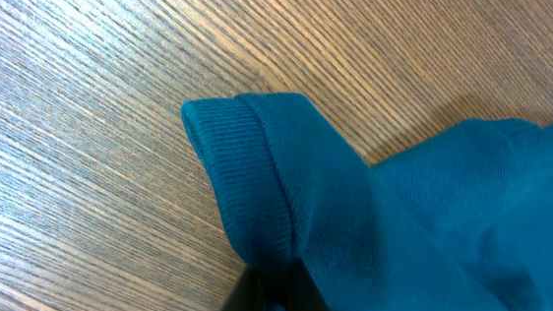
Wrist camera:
- Is the ribbed sleeve cuff near (248, 176) more remote from the camera than point (426, 136)?
= no
- Is point (52, 72) more remote from the camera than point (534, 172)?
= no
- Is point (95, 89) more remote from the camera than point (354, 44)?
= no
